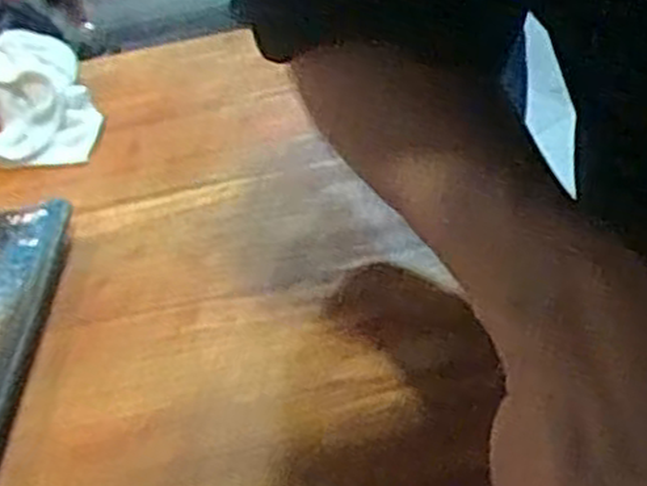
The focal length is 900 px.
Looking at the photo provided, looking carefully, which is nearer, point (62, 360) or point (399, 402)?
point (399, 402)

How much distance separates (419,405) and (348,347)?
0.052 meters

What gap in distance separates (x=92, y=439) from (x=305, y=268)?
146 millimetres

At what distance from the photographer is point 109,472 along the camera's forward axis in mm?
397

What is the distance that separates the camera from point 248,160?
1.886 feet

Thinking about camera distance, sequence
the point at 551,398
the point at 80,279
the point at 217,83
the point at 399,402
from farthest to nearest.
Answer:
the point at 217,83 → the point at 80,279 → the point at 399,402 → the point at 551,398

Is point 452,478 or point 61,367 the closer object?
point 452,478

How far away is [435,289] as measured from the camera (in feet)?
1.519

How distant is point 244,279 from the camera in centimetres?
49.2

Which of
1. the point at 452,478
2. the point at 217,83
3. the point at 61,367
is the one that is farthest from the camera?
the point at 217,83

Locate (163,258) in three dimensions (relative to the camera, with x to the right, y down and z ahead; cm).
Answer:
(-9.2, 0.9, 51.5)

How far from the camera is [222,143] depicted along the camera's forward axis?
59.6 cm

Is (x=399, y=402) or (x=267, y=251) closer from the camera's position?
(x=399, y=402)

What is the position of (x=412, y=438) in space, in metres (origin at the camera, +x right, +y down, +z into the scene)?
(0.039, 0.085, 0.389)

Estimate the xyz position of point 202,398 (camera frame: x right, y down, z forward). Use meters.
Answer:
(-0.057, 0.074, 0.424)

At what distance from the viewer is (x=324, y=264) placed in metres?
0.490

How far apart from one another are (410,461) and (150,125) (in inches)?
13.28

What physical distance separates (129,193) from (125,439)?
0.646ft

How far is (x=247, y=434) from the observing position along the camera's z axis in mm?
404

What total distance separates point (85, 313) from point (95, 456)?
0.097 metres

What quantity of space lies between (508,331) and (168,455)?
0.180 m

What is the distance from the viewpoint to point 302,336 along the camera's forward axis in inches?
17.66

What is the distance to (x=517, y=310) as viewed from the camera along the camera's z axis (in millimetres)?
294
